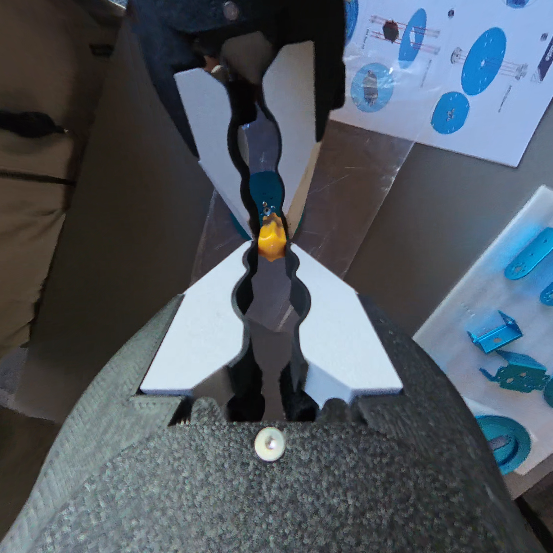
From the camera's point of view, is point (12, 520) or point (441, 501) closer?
point (441, 501)

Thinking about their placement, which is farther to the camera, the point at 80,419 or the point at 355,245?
the point at 355,245

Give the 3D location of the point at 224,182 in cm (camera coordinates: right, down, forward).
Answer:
(-3.2, -5.7, 14.9)

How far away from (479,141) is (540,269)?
0.528ft

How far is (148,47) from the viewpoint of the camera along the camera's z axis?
11.6 cm

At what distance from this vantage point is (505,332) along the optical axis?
29.9 cm

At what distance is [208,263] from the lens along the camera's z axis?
302mm

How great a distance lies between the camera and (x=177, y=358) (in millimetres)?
71

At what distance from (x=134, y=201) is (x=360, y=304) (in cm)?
28.8

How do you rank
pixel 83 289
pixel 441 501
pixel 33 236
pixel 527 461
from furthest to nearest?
1. pixel 527 461
2. pixel 83 289
3. pixel 33 236
4. pixel 441 501

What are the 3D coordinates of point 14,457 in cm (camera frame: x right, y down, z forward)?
(-28.6, 19.6, 27.4)

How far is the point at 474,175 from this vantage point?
25.9 centimetres

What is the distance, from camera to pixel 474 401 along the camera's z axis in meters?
0.342

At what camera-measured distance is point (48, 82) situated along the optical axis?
0.227 m

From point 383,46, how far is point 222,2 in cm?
19.9

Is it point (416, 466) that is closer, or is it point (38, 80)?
point (416, 466)

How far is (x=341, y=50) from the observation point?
0.110 metres

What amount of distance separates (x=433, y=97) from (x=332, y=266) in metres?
0.190

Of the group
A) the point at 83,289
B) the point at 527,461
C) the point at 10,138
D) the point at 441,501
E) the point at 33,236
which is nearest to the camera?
the point at 441,501

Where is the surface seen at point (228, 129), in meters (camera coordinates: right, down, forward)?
(-0.026, -0.080, 0.134)

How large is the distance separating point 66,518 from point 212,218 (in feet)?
0.880

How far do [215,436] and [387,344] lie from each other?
5.3 cm

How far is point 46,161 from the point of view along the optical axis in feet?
0.808
